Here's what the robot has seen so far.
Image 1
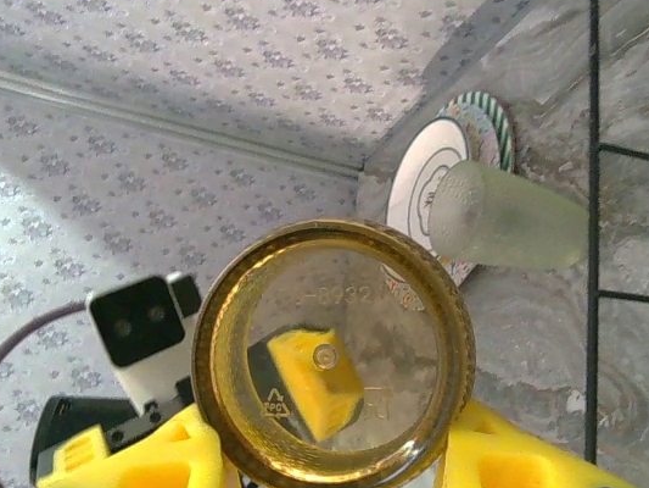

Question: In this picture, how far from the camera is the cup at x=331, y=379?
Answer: 87 mm.

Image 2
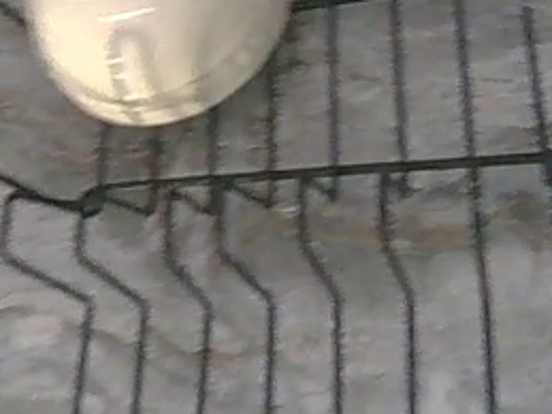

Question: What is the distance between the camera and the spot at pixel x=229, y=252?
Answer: 353 mm.

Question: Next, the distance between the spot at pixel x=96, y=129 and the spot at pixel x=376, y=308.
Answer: 155 mm.

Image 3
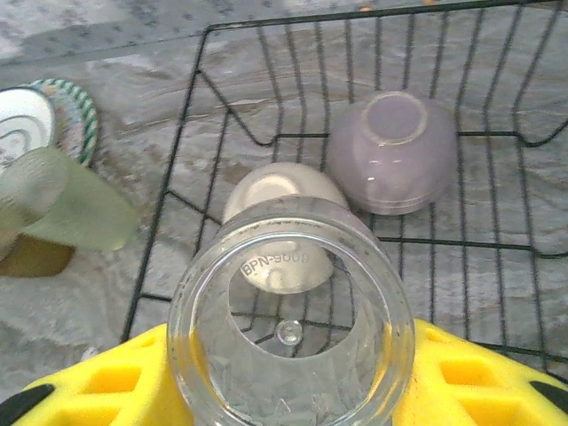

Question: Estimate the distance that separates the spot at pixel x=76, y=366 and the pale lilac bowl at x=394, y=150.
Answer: 243 mm.

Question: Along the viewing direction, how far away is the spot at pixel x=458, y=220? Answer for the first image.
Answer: 368 mm.

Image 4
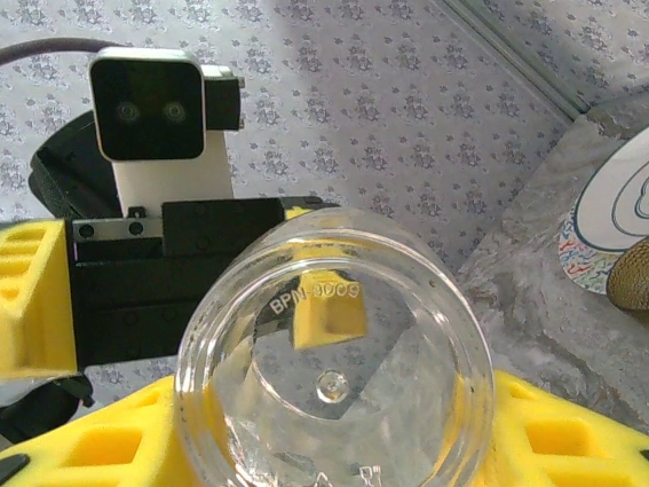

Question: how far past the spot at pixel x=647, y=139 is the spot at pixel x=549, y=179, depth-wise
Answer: 204 mm.

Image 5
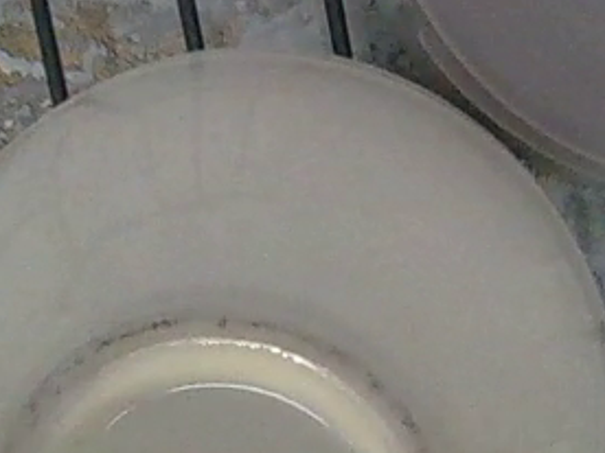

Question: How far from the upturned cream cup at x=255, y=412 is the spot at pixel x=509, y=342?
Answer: 32 mm.

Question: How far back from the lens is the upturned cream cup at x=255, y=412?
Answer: 90 mm.

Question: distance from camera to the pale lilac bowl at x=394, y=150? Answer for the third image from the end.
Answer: 263 mm.

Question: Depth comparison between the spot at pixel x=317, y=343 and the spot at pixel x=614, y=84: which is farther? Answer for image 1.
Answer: The spot at pixel x=614, y=84.

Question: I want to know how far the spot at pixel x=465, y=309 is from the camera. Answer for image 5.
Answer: 98 mm.

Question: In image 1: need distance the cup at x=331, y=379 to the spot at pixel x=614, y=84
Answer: 420 mm.

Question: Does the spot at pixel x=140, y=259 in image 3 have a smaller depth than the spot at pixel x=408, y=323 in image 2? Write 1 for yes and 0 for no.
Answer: 0

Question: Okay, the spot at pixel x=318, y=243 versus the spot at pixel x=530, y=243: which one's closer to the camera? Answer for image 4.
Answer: The spot at pixel x=318, y=243.

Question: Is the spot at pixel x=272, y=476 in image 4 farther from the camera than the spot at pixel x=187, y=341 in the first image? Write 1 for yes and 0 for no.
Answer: 0

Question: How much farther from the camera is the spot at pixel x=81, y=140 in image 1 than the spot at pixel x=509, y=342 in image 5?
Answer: 757 mm.

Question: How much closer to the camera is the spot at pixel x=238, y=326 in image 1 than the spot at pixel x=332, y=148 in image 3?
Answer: 222 mm.

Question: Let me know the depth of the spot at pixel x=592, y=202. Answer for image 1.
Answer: 242 mm.

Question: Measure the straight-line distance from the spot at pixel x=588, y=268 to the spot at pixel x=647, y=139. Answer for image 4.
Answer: 169 mm.

